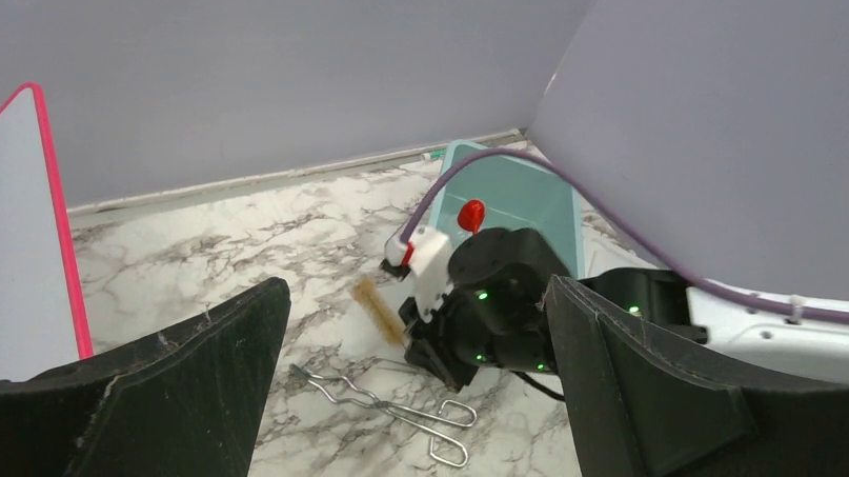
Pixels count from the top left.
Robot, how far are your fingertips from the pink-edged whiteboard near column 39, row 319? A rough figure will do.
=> approx 309 millimetres
